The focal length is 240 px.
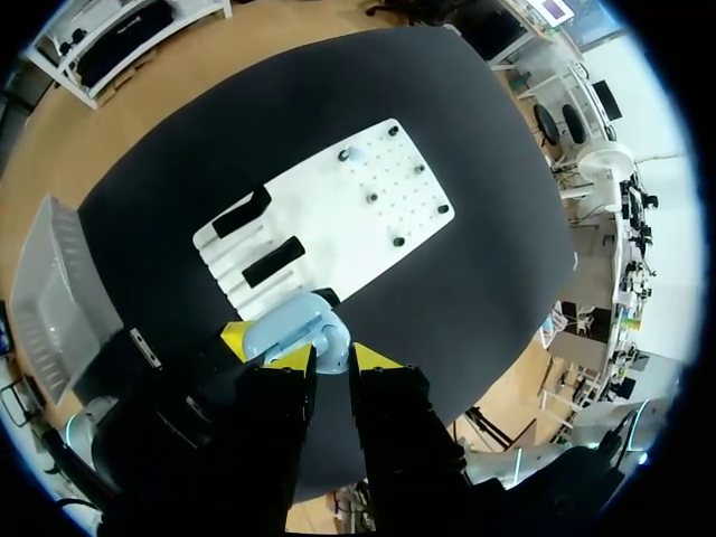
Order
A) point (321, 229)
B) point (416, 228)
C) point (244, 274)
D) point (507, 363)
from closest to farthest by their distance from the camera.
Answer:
point (244, 274) → point (321, 229) → point (416, 228) → point (507, 363)

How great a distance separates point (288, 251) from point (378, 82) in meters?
0.280

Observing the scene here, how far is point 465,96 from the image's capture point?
12.07 inches

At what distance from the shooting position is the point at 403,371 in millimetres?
95

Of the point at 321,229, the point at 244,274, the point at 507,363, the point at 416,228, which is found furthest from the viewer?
the point at 507,363

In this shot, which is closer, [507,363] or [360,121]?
[360,121]

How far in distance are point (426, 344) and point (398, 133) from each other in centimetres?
28.8

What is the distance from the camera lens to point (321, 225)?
260 millimetres

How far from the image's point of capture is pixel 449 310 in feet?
1.003

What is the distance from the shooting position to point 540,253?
354 mm

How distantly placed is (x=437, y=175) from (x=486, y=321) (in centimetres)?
24.1

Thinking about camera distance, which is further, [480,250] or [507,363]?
[507,363]

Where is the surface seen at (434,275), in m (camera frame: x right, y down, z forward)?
(0.122, 0.019, 0.298)

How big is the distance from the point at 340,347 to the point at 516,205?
404 mm

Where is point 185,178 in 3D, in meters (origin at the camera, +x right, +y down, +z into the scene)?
(-0.192, -0.101, 0.230)

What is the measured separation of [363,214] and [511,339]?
363 millimetres

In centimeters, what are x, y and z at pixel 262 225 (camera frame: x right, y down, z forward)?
(-8.7, -3.9, 24.7)

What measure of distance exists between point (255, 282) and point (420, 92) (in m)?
0.359

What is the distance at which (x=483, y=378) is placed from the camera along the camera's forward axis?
0.333 metres

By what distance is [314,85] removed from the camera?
0.256 metres

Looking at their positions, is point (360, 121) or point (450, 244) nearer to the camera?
point (360, 121)

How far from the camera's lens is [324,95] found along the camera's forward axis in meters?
0.260

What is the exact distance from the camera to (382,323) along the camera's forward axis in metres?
0.285
